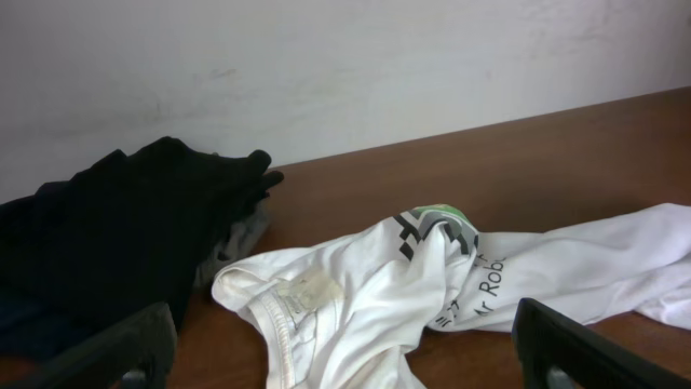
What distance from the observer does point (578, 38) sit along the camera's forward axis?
63.6 centimetres

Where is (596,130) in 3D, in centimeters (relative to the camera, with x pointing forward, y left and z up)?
(59.6, -42.9, 11.2)

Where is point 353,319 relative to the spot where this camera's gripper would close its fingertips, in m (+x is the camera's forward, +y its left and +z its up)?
(0.168, -0.006, -0.059)

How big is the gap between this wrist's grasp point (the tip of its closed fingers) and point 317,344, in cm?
18.5

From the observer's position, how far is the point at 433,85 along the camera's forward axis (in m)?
0.621

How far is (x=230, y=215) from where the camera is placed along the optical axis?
411 mm

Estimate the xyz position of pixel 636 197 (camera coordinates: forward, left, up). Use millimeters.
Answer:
(417, -348, -2)

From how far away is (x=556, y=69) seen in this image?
0.656 m

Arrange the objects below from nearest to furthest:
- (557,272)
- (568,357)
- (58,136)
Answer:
(568,357) → (557,272) → (58,136)

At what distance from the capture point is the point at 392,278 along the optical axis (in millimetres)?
279

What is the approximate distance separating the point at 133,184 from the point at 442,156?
0.459 meters

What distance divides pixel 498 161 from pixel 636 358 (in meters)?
0.519

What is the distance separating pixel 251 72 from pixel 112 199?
269mm

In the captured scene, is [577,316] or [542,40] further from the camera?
[542,40]

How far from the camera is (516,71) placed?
2.104 feet

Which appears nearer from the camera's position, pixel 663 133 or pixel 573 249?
pixel 573 249

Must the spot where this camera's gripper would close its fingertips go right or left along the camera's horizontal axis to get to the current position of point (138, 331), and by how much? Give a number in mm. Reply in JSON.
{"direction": "left", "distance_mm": 47}

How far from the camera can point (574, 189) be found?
448 millimetres

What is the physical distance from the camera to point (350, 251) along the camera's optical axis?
0.305 metres

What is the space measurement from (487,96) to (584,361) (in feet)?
2.161

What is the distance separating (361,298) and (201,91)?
0.440 metres

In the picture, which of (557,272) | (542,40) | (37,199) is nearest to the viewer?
(557,272)

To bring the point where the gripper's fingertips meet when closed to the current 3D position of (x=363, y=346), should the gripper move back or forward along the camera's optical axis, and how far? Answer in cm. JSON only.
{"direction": "forward", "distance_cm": 15.9}

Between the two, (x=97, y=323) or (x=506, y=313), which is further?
(x=97, y=323)

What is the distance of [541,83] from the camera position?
0.663 meters

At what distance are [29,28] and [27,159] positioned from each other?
0.645 ft

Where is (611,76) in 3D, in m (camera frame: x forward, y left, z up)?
(0.686, -0.524, 0.236)
